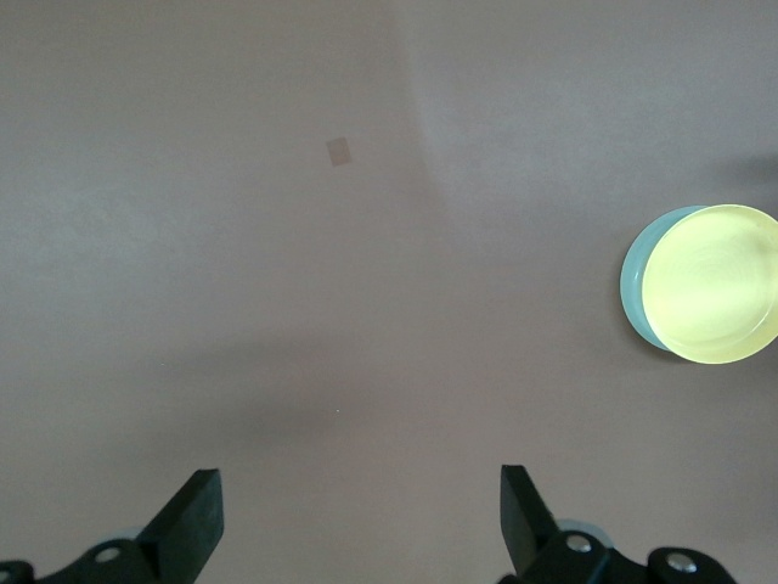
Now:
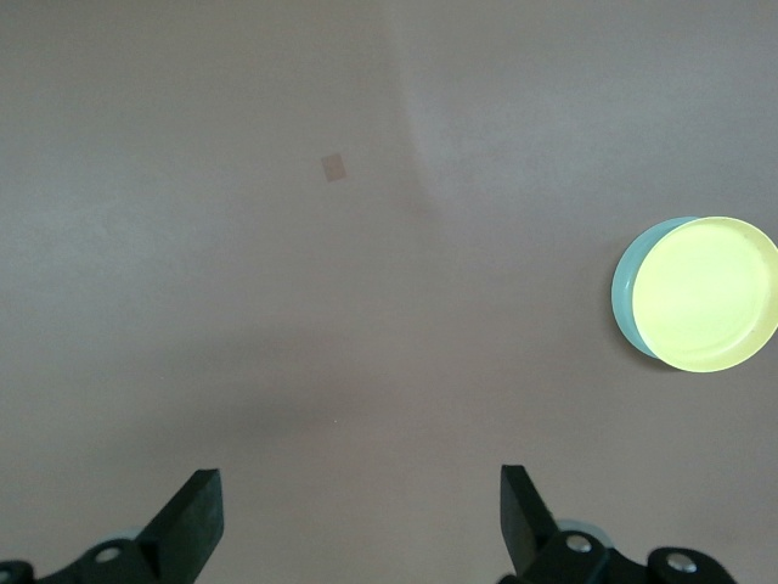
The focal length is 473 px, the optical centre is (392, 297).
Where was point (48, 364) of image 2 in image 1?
[46, 350]
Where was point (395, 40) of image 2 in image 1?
[403, 23]
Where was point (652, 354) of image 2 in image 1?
[662, 346]
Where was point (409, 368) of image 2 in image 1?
[413, 357]
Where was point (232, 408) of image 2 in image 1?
[233, 396]
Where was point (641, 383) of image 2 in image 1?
[650, 376]
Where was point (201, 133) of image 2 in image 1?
[204, 115]
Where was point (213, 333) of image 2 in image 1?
[214, 320]
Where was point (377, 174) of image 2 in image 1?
[383, 159]
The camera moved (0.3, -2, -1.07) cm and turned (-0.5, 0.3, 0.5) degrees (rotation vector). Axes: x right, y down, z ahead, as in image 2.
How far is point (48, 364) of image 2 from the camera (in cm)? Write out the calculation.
Match in image 1: (46, 350)
Lens distortion: small
With the camera's turn undone = (46, 350) rotated by (0.5, -0.3, -0.5) degrees = (43, 349)
Shift in y = 349 - 364 = -15 px
Pixels from centre = 349 - 297 = 52 px
Depth = (focal length * move down - pixels from centre * move ahead) / shift = (473 * (-2) - 52 * (-1.07)) / (-15) = (-946 - (-55.64)) / (-15) = -890.36 / (-15) = 59.4 cm
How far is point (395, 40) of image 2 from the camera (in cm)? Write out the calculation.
Match in image 1: (403, 23)
Lens distortion: small
With the camera's turn undone = (403, 23) rotated by (0.5, -0.3, -0.5) degrees = (398, 17)
Shift in y = 17 - 40 = -23 px
Pixels from centre = 17 - 297 = -280 px
Depth = (focal length * move down - pixels from centre * move ahead) / shift = (473 * (-2) - (-280) * (-1.07)) / (-23) = (-946 - 299.6) / (-23) = -1245.6 / (-23) = 54.2 cm
